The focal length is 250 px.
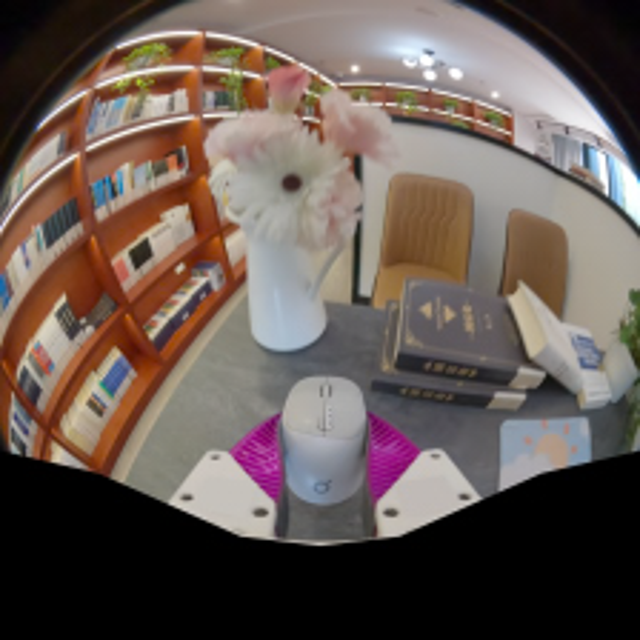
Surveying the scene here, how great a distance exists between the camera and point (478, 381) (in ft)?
0.902

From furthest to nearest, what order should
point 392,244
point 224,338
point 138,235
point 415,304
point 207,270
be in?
point 207,270 > point 138,235 > point 392,244 > point 224,338 > point 415,304

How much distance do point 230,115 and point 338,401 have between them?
2.053m

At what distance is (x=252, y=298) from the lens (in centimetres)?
35.6

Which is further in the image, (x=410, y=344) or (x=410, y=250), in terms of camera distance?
(x=410, y=250)

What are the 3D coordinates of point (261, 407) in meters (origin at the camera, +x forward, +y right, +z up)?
(0.312, -0.079, -0.117)

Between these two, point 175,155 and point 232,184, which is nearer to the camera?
point 232,184

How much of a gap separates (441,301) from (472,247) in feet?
3.396

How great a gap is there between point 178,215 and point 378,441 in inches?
66.73

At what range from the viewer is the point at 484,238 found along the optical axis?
3.421 ft

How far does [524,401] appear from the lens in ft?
0.881

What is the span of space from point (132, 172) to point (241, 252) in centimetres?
127.5

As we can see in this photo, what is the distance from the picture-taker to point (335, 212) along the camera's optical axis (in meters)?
0.220

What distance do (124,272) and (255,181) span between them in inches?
50.05

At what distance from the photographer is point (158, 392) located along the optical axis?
1.194m

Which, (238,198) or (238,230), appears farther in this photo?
(238,230)

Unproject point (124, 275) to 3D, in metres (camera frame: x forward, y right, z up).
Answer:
(1.001, -1.043, 0.231)

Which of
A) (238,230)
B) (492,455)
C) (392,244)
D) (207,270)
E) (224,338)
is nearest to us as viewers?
(492,455)

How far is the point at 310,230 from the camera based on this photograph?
21.6 cm

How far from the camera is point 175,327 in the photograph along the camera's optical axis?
1.428m

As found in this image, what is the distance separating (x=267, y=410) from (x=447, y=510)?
283 mm

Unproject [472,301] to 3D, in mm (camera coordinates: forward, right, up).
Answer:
(345, 242, 28)

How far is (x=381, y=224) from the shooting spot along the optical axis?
3.975ft
